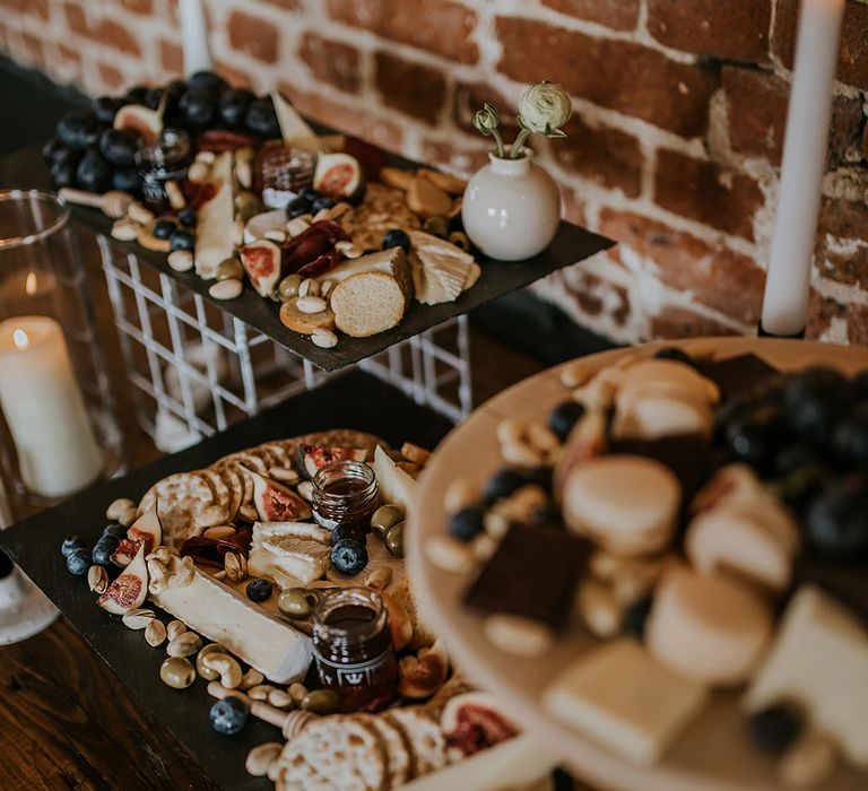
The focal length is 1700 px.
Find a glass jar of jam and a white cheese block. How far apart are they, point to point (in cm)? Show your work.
Glass jar of jam: pixel (355, 648), depth: about 90.2 cm
White cheese block: pixel (624, 700), depth: about 68.6 cm
Offset in the image plane: about 11.9 cm
Depth offset = 90.2 - 68.6 = 21.6 cm
Total distance = sqrt(offset in the image plane^2 + depth offset^2) = sqrt(11.9^2 + 21.6^2) = 24.7 cm
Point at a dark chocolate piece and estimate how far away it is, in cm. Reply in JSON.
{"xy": [531, 575], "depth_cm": 72.3}
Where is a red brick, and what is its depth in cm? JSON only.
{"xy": [607, 74], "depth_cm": 117.6}
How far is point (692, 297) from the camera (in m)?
1.200
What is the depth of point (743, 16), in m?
1.060
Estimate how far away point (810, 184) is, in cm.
89.2
